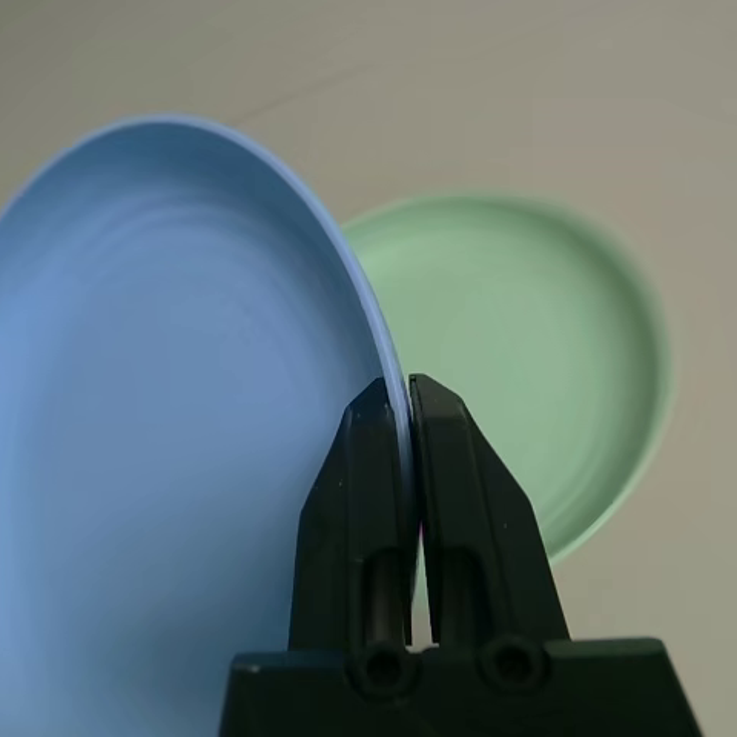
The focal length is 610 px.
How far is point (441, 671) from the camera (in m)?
0.06
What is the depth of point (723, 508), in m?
0.22
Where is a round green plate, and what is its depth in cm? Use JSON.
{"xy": [538, 353], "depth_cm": 25.8}
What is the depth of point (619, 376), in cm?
24.5
